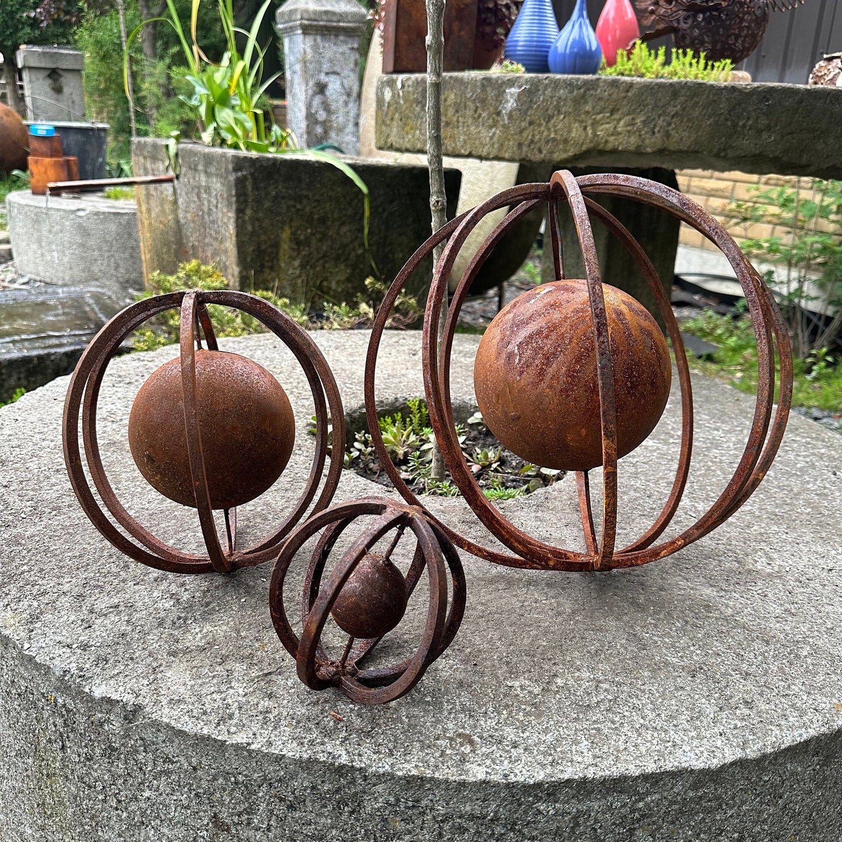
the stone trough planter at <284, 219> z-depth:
245 cm
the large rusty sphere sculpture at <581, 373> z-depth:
116 cm
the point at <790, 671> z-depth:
115 cm
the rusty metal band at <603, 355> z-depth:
108 cm
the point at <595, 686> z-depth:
112 cm
